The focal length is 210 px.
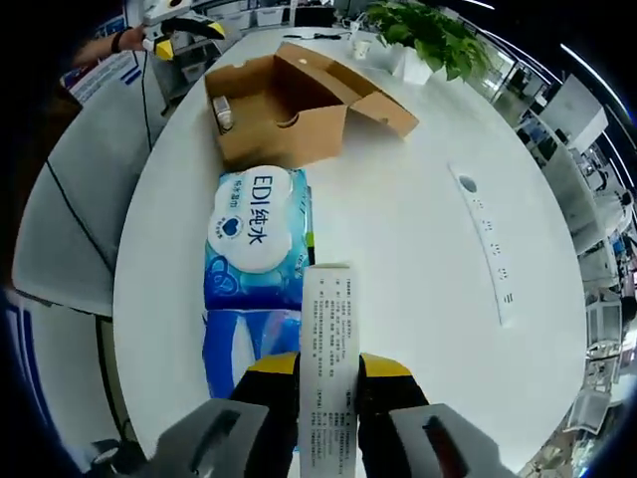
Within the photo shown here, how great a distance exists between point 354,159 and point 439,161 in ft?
0.542

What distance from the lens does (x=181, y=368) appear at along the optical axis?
0.169m

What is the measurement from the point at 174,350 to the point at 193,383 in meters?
0.044

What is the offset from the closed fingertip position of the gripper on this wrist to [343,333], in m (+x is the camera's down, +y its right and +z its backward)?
(-0.021, -0.004, 0.037)

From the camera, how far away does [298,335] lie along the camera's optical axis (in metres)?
0.153

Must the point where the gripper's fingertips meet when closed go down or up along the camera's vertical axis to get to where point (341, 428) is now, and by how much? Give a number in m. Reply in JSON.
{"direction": "down", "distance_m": 0.021}

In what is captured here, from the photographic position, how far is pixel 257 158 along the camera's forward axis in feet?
0.702

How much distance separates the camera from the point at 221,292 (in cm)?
15.3

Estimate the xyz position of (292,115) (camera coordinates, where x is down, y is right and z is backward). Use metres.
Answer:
(-0.252, -0.065, -0.308)

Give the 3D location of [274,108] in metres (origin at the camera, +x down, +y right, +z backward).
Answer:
(-0.281, -0.103, -0.314)

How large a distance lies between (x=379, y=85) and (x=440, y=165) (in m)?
0.310

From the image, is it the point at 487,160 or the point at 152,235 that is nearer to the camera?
the point at 152,235

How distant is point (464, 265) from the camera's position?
0.248m

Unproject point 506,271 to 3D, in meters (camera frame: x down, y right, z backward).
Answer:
(0.024, 0.293, -0.255)

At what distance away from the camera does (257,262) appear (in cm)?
15.2

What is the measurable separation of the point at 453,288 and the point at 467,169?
0.253 metres

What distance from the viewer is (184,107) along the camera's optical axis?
321 mm

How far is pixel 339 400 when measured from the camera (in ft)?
0.251

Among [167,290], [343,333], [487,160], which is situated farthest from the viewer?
[487,160]

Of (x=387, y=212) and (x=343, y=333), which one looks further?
(x=387, y=212)

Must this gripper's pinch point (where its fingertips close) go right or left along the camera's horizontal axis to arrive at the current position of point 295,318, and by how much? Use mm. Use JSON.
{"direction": "left", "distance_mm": 38}

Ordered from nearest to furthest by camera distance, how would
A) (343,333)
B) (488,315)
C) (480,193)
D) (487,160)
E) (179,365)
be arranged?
(343,333) → (179,365) → (488,315) → (480,193) → (487,160)

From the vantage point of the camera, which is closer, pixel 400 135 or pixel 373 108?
pixel 373 108

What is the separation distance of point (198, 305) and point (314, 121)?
0.244m

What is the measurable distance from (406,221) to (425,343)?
0.153 m

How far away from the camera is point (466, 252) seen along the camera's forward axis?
0.837 ft

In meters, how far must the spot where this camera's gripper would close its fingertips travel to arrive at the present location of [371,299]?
0.100
